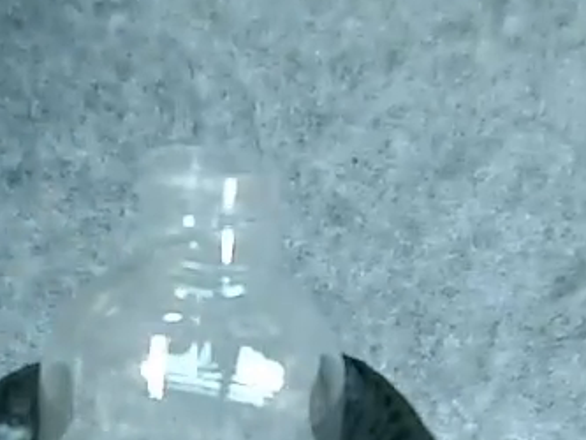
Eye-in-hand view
Compute the depth of point (560, 92) in camera coordinates. Report lengths in inches. Reply in plain English.

The depth of point (560, 92) is 8.4 inches.

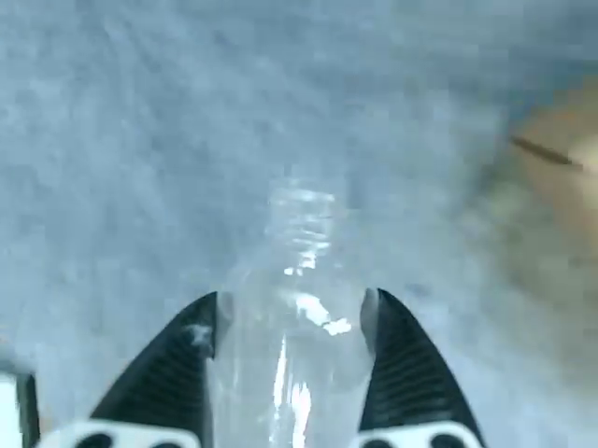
Compute the depth of point (35, 256) in camera coordinates. Report lengths in inches. Reply in plain English.

The depth of point (35, 256) is 6.2 inches.

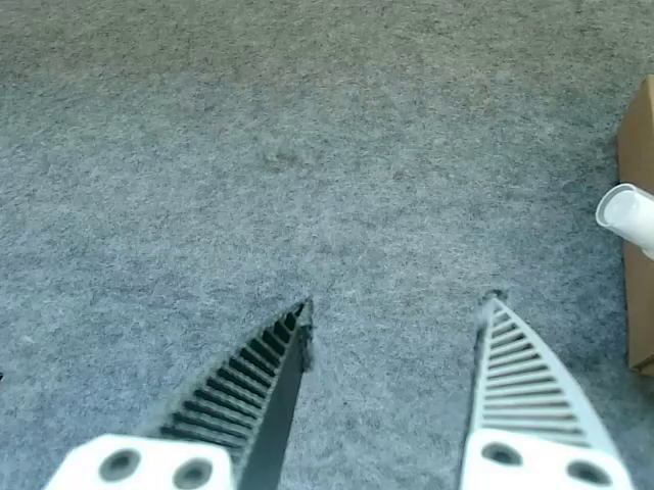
Compute the depth of point (45, 252) in camera coordinates. Report lengths in inches. Reply in plain English.

The depth of point (45, 252) is 10.1 inches.

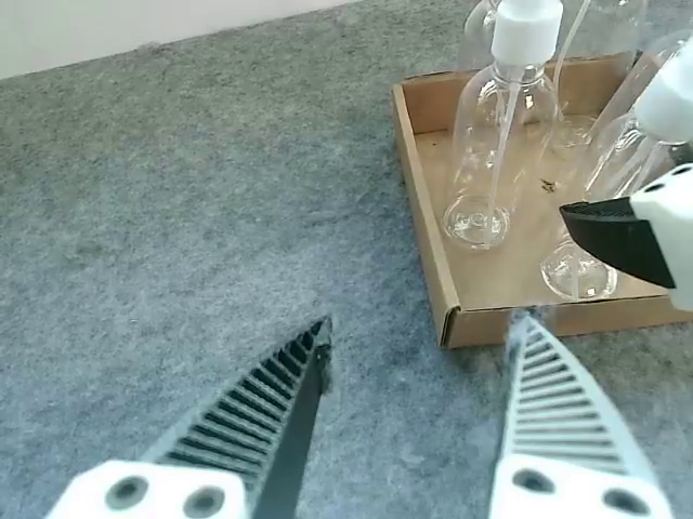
Compute the depth of point (466, 334) in camera coordinates. Report lengths in inches. Reply in plain English.

The depth of point (466, 334) is 8.7 inches.

